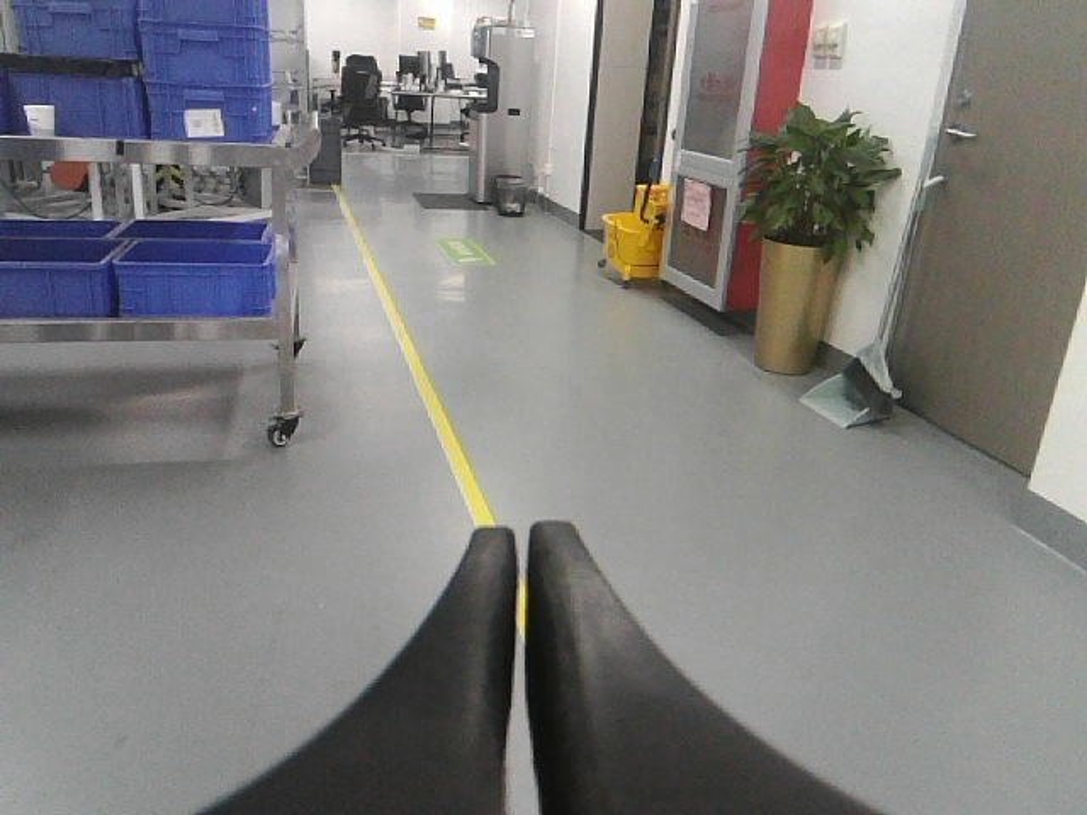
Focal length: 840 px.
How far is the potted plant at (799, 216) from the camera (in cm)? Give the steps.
Physical span ≈ 86.3 cm
Edge pixels: (755, 327), (842, 113)
Apparent span = √((842 − 755)² + (327 − 113)²) = 231 px
Distance from the camera = focal length × physical span ÷ apparent span = 840 × 86.3 ÷ 231 = 313.8 cm
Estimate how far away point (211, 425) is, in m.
2.579
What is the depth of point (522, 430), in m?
2.684
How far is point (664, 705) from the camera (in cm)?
7.4
